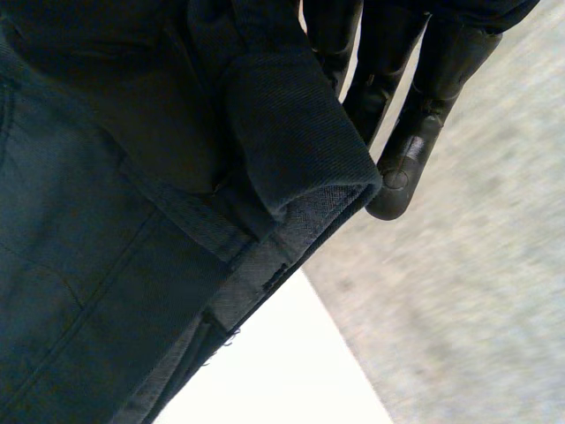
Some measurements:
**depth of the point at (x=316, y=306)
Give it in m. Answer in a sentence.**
Seen from the camera, the point at (x=316, y=306) lies at a depth of 0.719 m.

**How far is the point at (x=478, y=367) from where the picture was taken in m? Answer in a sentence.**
The depth of the point at (x=478, y=367) is 0.585 m.

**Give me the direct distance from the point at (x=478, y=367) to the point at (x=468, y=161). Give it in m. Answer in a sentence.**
The estimated distance from the point at (x=468, y=161) to the point at (x=478, y=367) is 0.352 m.

